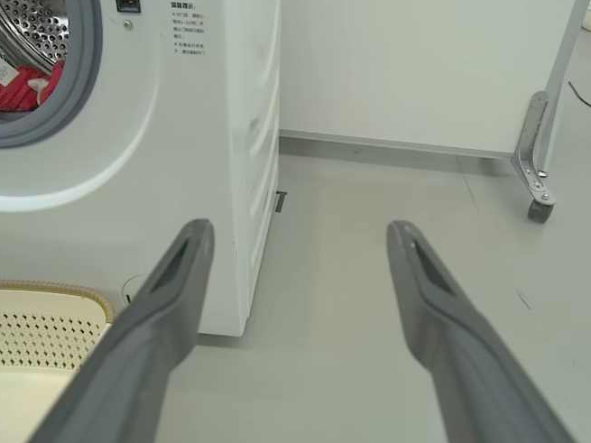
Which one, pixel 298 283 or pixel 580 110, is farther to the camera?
pixel 580 110

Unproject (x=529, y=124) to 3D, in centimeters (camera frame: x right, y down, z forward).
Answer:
(51.5, -21.3, 97.1)

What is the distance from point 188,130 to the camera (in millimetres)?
426

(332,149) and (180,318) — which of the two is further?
(332,149)

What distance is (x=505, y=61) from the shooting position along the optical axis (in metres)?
0.897

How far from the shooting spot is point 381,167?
3.535 ft

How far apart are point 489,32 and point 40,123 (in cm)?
82.6

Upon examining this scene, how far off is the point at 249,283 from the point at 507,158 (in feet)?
2.391

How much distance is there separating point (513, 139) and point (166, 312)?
1.076 m

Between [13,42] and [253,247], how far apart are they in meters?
0.471

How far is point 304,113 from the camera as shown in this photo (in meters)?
1.015

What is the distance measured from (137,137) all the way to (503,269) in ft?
2.170

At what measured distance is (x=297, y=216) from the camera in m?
0.889

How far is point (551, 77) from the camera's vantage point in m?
0.907

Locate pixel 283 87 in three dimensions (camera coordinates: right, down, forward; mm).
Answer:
(-26, -300, 979)

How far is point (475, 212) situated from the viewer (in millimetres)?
943

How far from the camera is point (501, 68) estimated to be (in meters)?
0.907

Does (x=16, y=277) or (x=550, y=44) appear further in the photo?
(x=550, y=44)

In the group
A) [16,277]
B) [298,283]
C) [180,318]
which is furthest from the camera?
[298,283]

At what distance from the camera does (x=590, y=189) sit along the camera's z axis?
1037 mm

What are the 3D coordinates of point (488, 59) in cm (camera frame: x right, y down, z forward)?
(39.9, -33.5, 89.8)

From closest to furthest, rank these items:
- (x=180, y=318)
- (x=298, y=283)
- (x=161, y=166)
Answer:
1. (x=180, y=318)
2. (x=161, y=166)
3. (x=298, y=283)

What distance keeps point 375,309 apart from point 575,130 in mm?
1023
